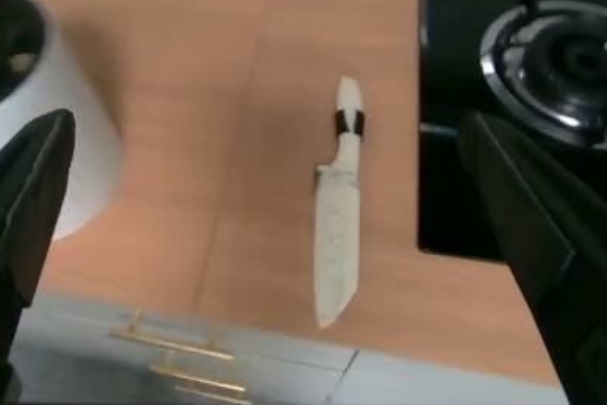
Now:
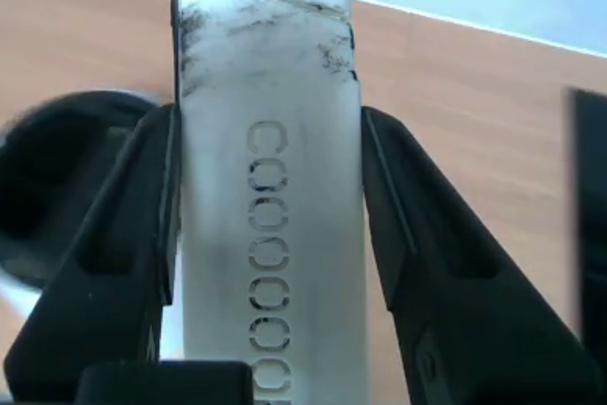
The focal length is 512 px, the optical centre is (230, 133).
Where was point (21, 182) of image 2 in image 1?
out of view
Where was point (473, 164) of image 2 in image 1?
[338, 32]
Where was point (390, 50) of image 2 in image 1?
out of view
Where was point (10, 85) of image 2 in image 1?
out of view
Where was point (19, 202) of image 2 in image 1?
out of view
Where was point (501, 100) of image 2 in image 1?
out of view
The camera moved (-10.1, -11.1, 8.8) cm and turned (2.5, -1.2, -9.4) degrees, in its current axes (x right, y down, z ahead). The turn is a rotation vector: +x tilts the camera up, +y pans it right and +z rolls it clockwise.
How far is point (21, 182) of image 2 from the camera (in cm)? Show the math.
Same point in image 1: out of view, so can't triangulate
Estimated depth ≈ 32.9 cm
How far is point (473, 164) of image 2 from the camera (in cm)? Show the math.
Same point in image 1: (338, 32)
Lens distortion: small
Without the rotation = (338, 32) rotated by (-2.5, 1.2, 9.4) degrees = (362, 74)
Parallax in x = 362 - 473 = -111 px
Pixels from centre = 362 - 230 = 132 px
Depth = (focal length · move right - pixels from centre · move ahead) / parallax = (512 · (-10.1) - 132 · 8.8) / (-111) = (-5171.2 - 1161.6) / (-111) = -6332.8 / (-111) = 57.1 cm
